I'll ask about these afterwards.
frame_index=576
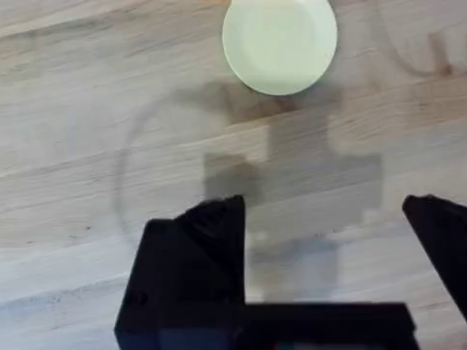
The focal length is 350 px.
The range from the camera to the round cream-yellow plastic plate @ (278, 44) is 36.2 cm.
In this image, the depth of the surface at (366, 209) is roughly 38.3 cm.
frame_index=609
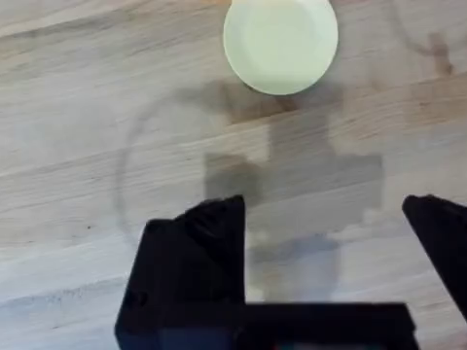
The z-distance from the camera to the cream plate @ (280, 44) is 36.1 cm.
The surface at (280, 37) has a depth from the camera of 36.0 cm.
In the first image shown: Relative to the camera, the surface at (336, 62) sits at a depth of 36.4 cm.
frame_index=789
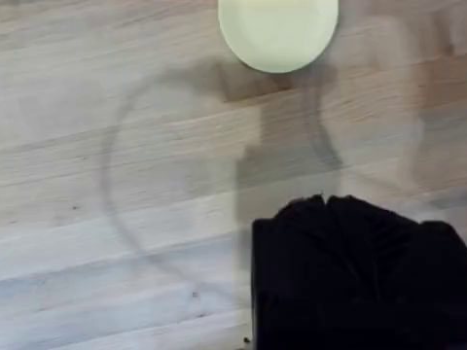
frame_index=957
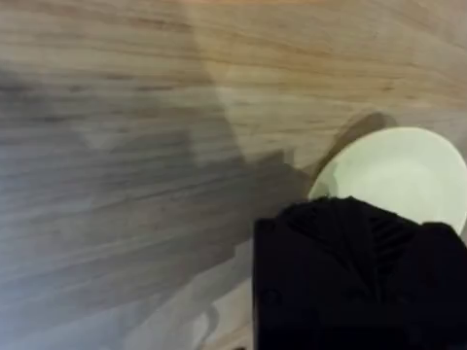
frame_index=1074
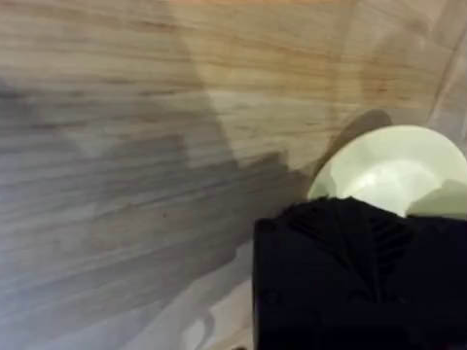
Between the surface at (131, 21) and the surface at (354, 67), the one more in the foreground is the surface at (131, 21).
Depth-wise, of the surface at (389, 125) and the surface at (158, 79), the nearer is the surface at (158, 79).
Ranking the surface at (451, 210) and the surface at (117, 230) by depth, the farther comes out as the surface at (451, 210).
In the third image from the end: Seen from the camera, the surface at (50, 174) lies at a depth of 37.7 cm.
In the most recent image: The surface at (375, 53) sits 19.5 cm from the camera.
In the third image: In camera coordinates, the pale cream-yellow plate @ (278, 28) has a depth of 34.8 cm.
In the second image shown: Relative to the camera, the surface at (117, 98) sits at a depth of 37.6 cm.
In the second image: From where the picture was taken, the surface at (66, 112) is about 37.9 cm away.
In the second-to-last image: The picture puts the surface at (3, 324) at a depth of 11.8 cm.
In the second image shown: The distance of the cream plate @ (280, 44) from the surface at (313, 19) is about 4.0 cm.
